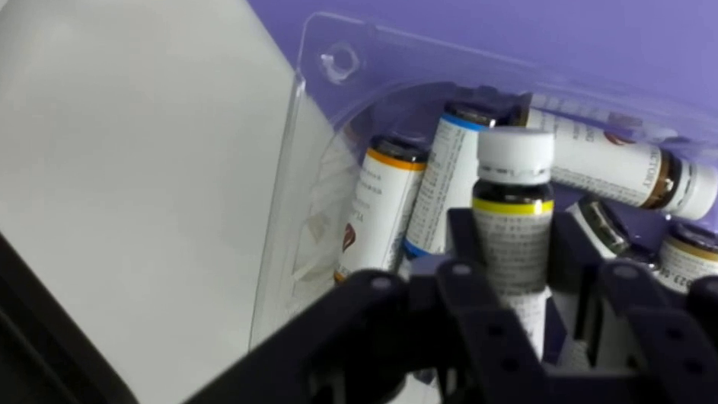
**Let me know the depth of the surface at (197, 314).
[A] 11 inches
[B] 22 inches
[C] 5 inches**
[A] 11 inches

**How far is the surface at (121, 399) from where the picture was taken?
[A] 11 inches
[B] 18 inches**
[A] 11 inches

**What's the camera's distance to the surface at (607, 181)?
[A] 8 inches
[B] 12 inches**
[A] 8 inches

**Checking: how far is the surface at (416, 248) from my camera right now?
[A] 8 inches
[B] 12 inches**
[A] 8 inches

